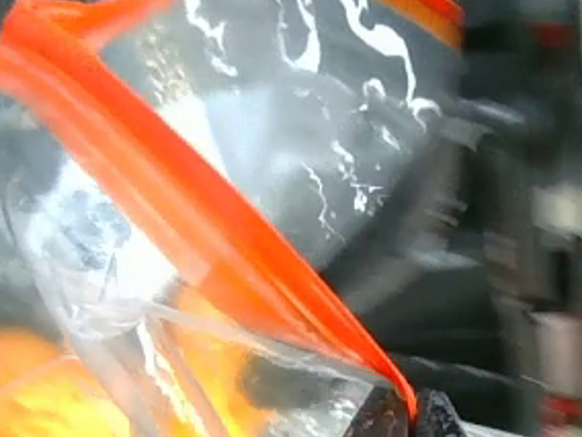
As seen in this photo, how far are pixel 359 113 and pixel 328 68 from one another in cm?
2.4

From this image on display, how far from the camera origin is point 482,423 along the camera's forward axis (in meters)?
0.193

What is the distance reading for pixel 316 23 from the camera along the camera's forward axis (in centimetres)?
32.8

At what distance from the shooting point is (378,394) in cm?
13.3

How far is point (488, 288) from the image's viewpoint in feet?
0.581

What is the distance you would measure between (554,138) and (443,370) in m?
0.073

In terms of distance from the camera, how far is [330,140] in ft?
1.105

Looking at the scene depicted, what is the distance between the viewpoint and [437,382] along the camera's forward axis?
0.194m

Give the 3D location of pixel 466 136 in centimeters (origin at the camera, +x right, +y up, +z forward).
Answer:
(3.5, 1.7, 16.0)

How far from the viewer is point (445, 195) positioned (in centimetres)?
16.7

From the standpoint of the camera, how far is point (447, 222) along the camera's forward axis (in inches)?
6.70

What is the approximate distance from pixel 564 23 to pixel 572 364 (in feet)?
0.239

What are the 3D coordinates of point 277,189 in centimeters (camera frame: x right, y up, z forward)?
(-0.4, 1.1, 32.2)

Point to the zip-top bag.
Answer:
(119, 396)
